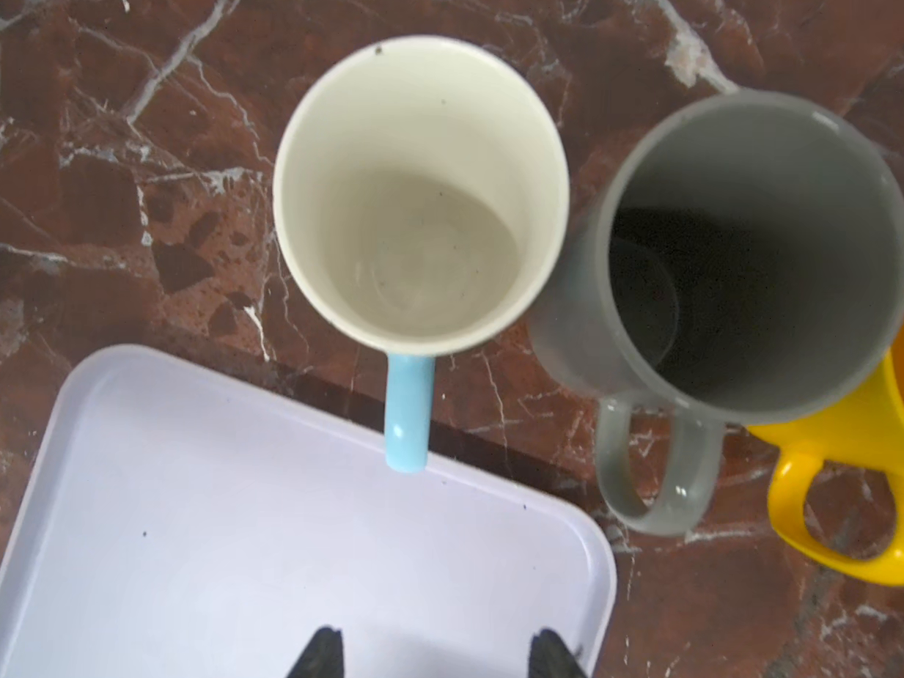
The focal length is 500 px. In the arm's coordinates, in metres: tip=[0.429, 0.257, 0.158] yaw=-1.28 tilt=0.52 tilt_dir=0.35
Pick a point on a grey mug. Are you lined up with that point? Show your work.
Grey mug: at (674, 290)
Where the gripper would land: (433, 498)
Gap right in the picture: about 0.114 m
Gap up in the picture: about 0.093 m
Picture right, in the arm's axes = (cos(yaw), sin(yaw)) = (cos(-1.28), sin(-1.28)) = (0.287, -0.958)
Picture up, in the arm's axes = (-sin(yaw), cos(yaw)) = (0.958, 0.287)
Move = gap right * picture right + gap up * picture up = 0.114 * (0.287, -0.958) + 0.093 * (0.958, 0.287) = (0.122, -0.083) m
New position = tip + move = (0.429, 0.257) + (0.122, -0.083) = (0.551, 0.174) m
Distance to move = sqrt(0.122^2 + (-0.083)^2) = 0.148 m
Lined up (within 0.02 m)? 0.148 >= 0.02, so no
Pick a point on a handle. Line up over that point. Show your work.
Handle: at (674, 514)
Where the gripper would land: (433, 498)
Gap right in the picture: about 0.071 m
Gap up in the picture: about 0.014 m, after correcting for the viewing angle (in raw pixels, the point is below the landing spot)
Picture right, in the arm's axes = (cos(yaw), sin(yaw)) = (cos(-1.28), sin(-1.28)) = (0.287, -0.958)
Picture up, in the arm's axes = (-sin(yaw), cos(yaw)) = (0.958, 0.287)
Move = gap right * picture right + gap up * picture up = 0.071 * (0.287, -0.958) + 0.014 * (0.958, 0.287) = (0.034, -0.064) m
New position = tip + move = (0.429, 0.257) + (0.034, -0.064) = (0.463, 0.193) m
Distance to move = sqrt(0.034^2 + (-0.064)^2) = 0.072 m
Already lined up (within 0.02 m)? 0.072 >= 0.02, so no
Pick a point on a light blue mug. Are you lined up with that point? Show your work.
Light blue mug: at (391, 113)
Where the gripper would land: (433, 498)
Gap right in the picture: about -0.013 m
Gap up in the picture: about 0.131 m
Picture right, in the arm's axes = (cos(yaw), sin(yaw)) = (cos(-1.28), sin(-1.28)) = (0.287, -0.958)
Picture up, in the arm's axes = (-sin(yaw), cos(yaw)) = (0.958, 0.287)
Move = gap right * picture right + gap up * picture up = -0.013 * (0.287, -0.958) + 0.131 * (0.958, 0.287) = (0.122, 0.050) m
New position = tip + move = (0.429, 0.257) + (0.122, 0.050) = (0.551, 0.307) m
Distance to move = sqrt(0.122^2 + 0.050^2) = 0.132 m
Lined up (within 0.02 m)? 0.132 >= 0.02, so no
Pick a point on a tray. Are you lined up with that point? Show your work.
Tray: at (220, 522)
Where the gripper would land: (433, 498)
Gap right in the picture: about -0.102 m
Gap up in the picture: about -0.011 m
Picture right, in the arm's axes = (cos(yaw), sin(yaw)) = (cos(-1.28), sin(-1.28)) = (0.287, -0.958)
Picture up, in the arm's axes = (-sin(yaw), cos(yaw)) = (0.958, 0.287)
Move = gap right * picture right + gap up * picture up = -0.102 * (0.287, -0.958) + (-0.011) * (0.958, 0.287) = (-0.040, 0.095) m
New position = tip + move = (0.429, 0.257) + (-0.040, 0.095) = (0.389, 0.352) m
Distance to move = sqrt((-0.040)^2 + 0.095^2) = 0.103 m
Lined up (within 0.02 m)? 0.103 >= 0.02, so no
